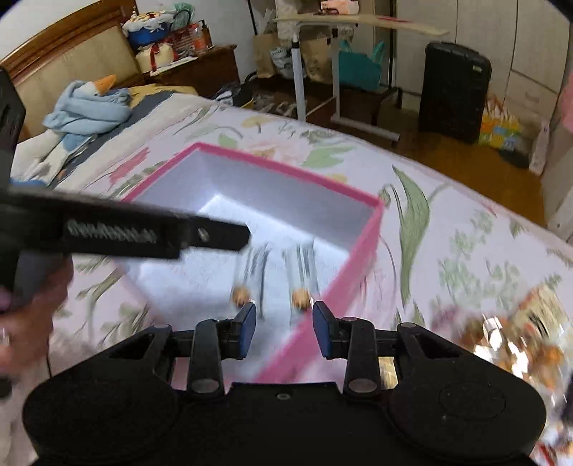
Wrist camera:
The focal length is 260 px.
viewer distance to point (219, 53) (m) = 1.046
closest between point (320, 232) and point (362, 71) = point (320, 232)
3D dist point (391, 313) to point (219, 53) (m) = 1.375
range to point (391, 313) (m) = 0.277
